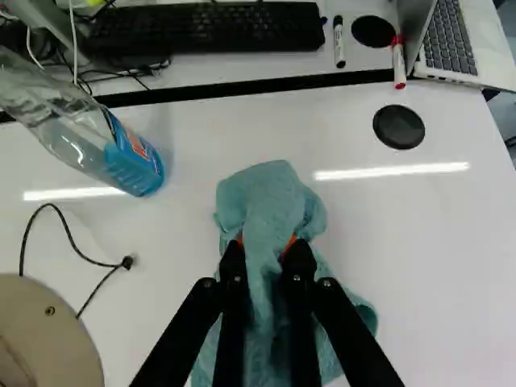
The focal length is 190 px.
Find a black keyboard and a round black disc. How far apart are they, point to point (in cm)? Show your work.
Black keyboard: at (262, 26), depth ~ 34.8 cm
Round black disc: at (398, 126), depth ~ 33.2 cm
Difference in the image plane ~ 30.5 cm
Depth difference = 34.8 - 33.2 = 1.6 cm
Straight-line distance = sqrt(difference in the image plane**2 + depth difference**2) = sqrt(30.5**2 + 1.6**2) = 30.5 cm
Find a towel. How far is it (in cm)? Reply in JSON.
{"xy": [264, 201], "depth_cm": 13.1}
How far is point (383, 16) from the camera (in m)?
0.390
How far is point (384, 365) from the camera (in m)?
0.081
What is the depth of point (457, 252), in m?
0.285
